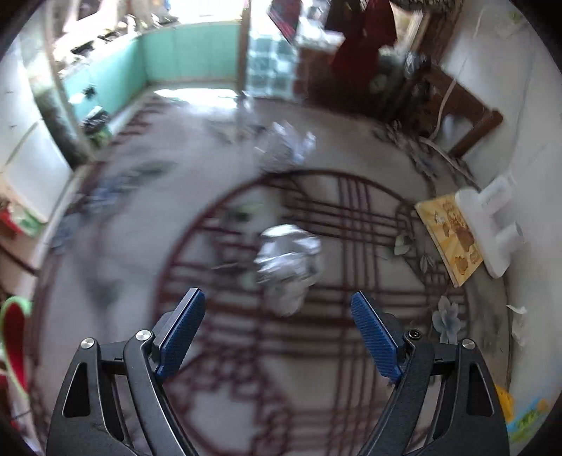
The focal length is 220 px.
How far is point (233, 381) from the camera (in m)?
0.160
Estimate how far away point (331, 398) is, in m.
0.160
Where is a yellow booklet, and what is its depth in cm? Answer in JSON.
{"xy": [450, 239], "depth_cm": 26.8}
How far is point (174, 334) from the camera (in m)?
0.073
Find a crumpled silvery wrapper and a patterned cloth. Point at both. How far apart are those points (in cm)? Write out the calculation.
Crumpled silvery wrapper: pixel (288, 260), depth ≈ 17.9 cm
Patterned cloth: pixel (218, 196), depth ≈ 25.4 cm
Gap in the image plane ≈ 10.4 cm
Depth gap = 25.4 - 17.9 = 7.5 cm
Total distance = sqrt(gap in the image plane^2 + depth gap^2) = sqrt(10.4^2 + 7.5^2) = 12.8 cm
